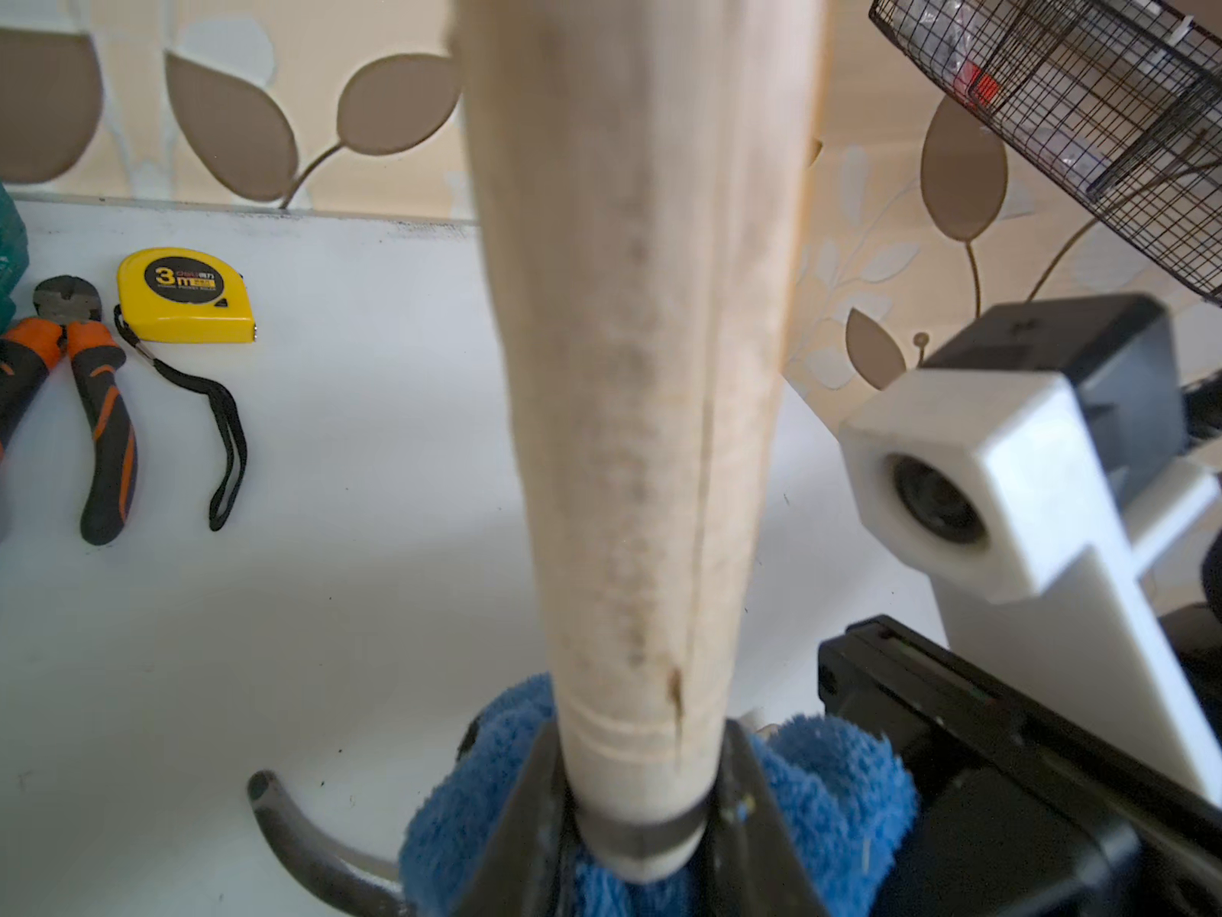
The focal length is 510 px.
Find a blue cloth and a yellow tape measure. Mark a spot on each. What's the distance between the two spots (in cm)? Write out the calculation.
Blue cloth: at (844, 791), depth ~ 10.2 cm
Yellow tape measure: at (182, 294), depth ~ 29.0 cm
Gap across the image ~ 33.5 cm
Depth gap = 29.0 - 10.2 = 18.8 cm
Distance = sqrt(gap across the image**2 + depth gap**2) = sqrt(33.5**2 + 18.8**2) = 38.4 cm
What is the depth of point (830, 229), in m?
0.653
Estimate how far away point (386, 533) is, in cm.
29.6
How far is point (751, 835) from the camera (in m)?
0.070
